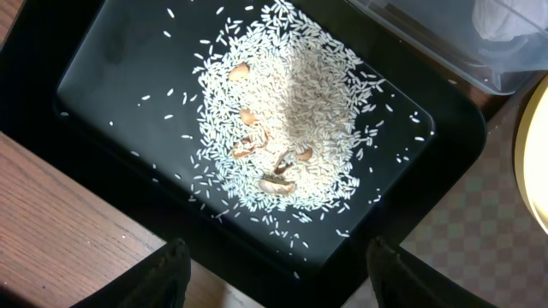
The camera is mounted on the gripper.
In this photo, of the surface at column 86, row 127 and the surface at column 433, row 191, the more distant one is the surface at column 86, row 127.
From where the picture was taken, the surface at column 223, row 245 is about 0.215 m away.
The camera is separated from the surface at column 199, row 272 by 0.235 m.
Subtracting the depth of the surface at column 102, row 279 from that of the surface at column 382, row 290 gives -0.164 m.
